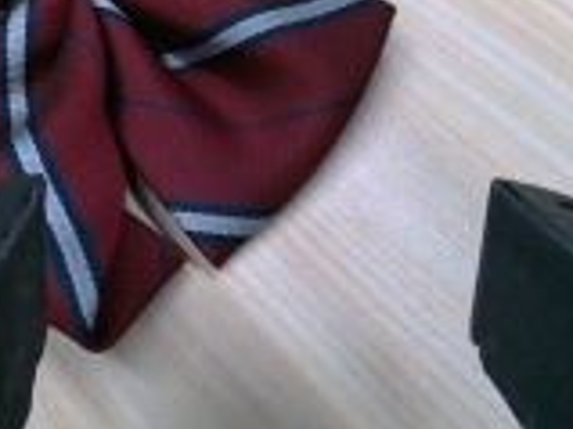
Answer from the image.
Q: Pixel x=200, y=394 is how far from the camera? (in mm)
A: ~131 mm.
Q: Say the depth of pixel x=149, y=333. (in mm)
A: ~134 mm.
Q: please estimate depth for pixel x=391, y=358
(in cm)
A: ~13.5 cm.
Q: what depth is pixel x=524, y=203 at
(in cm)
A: ~9.1 cm.
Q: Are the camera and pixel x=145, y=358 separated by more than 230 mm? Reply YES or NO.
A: NO.
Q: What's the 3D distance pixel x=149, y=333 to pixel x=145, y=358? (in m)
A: ~0.004 m.
